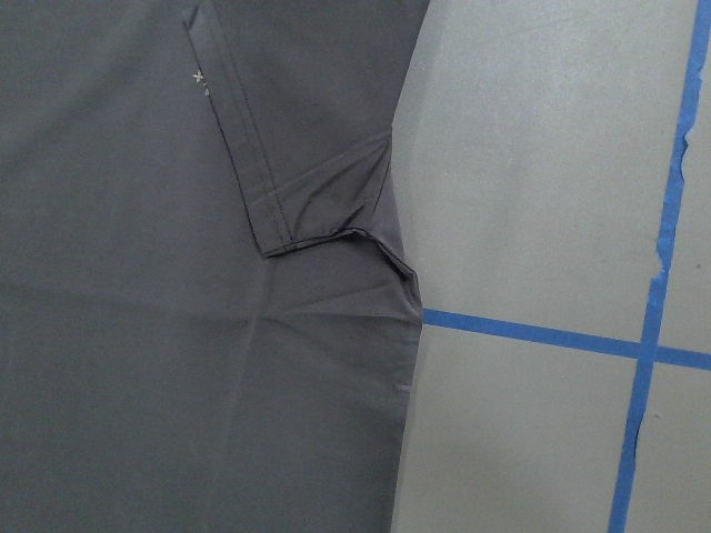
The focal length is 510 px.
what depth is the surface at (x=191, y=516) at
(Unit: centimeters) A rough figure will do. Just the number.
34
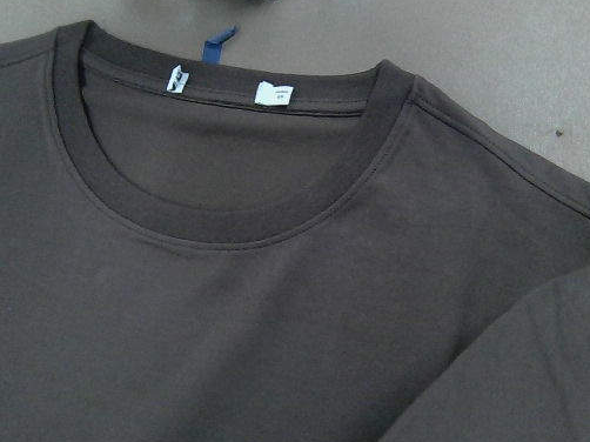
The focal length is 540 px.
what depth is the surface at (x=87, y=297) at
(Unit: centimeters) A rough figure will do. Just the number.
28
